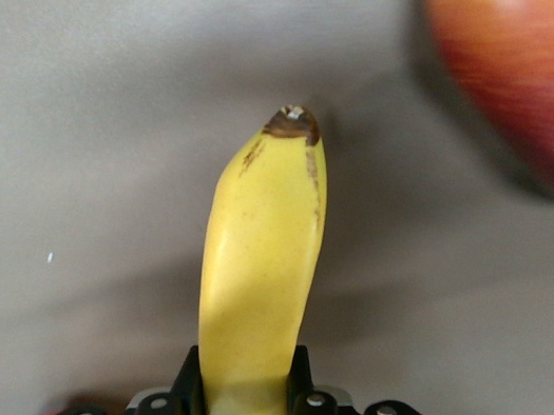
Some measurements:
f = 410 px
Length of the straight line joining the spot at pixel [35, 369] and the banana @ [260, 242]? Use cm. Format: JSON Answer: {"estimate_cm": 16.8}
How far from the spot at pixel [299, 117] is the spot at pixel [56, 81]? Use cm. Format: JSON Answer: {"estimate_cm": 9.6}
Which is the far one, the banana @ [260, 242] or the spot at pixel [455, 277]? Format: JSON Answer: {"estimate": "spot at pixel [455, 277]"}
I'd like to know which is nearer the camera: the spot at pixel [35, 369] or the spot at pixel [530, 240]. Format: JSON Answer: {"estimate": "spot at pixel [530, 240]"}
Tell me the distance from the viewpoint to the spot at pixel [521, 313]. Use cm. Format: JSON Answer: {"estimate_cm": 18.6}
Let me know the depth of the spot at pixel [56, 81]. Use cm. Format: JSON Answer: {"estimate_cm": 14.7}
